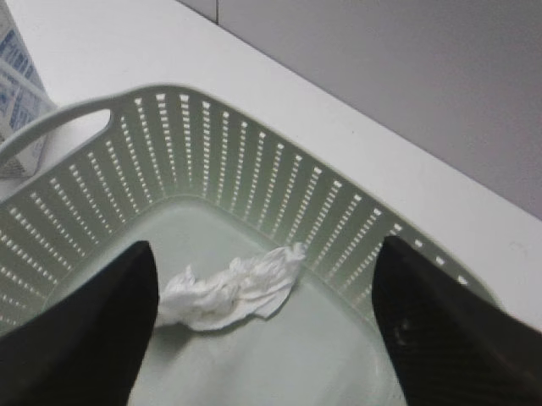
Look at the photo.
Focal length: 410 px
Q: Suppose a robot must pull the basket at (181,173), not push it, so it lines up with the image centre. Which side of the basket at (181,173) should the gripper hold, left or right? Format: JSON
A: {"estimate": "right"}
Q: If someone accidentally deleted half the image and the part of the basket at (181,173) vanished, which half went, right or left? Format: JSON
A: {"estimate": "left"}
